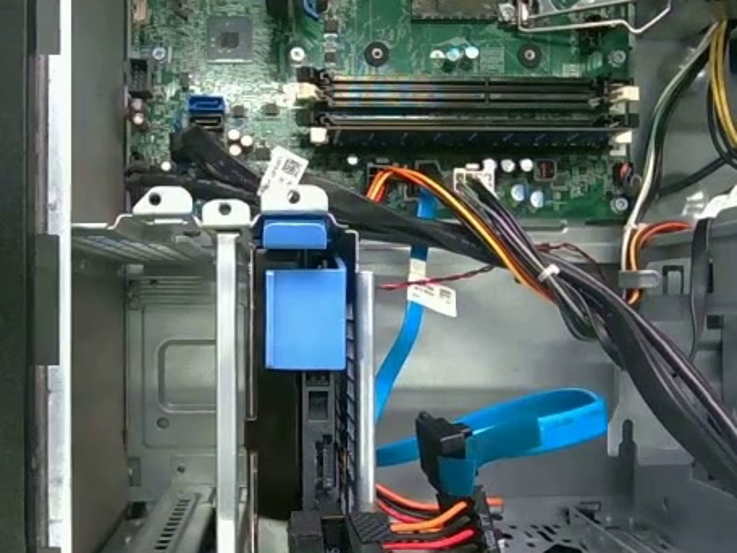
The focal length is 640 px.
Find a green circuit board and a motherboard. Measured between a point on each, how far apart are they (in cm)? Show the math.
Green circuit board: at (206, 37), depth ≈ 31.2 cm
Motherboard: at (346, 33), depth ≈ 31.2 cm
Gap in the image plane ≈ 6.9 cm
Depth gap = 31.2 − 31.2 = 0.0 cm
Straight-line distance = √(gap in the image plane² + depth gap²) = √(6.9² + 0.0²) = 6.9 cm
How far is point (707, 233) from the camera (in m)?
0.247
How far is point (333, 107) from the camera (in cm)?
30.3
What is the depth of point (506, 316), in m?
0.329
